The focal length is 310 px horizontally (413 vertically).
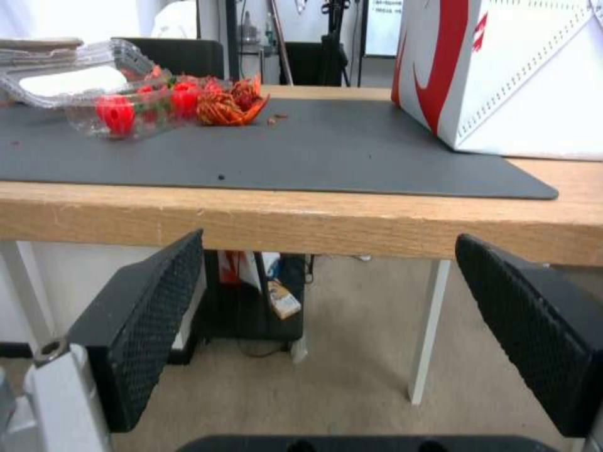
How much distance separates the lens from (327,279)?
1558 millimetres

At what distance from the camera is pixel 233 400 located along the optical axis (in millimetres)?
1034

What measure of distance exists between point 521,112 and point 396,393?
37.43 inches

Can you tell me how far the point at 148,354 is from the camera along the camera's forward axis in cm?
8.1

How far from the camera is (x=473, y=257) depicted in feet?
0.363

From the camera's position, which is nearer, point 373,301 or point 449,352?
point 449,352

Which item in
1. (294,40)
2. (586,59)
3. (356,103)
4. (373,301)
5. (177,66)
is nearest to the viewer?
(586,59)

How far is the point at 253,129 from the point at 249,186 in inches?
6.20

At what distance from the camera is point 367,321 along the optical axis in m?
1.332

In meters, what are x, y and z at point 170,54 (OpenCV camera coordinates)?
(-0.304, -0.295, 0.690)

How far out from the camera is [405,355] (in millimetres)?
1189

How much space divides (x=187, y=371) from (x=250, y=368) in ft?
0.755

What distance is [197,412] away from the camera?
1000 mm

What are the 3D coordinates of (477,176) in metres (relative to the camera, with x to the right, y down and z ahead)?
(0.133, -0.029, 0.235)

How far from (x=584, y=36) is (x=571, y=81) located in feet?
0.087

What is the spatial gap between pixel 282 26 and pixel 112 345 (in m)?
2.948

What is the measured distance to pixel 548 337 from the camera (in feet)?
0.254

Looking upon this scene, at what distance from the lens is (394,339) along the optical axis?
4.125 ft

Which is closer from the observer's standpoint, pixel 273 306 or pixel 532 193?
pixel 532 193

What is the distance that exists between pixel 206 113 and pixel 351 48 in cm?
247.0

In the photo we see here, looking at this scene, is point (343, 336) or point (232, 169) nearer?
point (232, 169)

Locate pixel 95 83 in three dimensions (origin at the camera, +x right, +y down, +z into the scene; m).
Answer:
(-0.274, -0.142, 0.397)

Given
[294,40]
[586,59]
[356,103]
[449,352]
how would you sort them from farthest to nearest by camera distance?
[294,40] → [449,352] → [356,103] → [586,59]
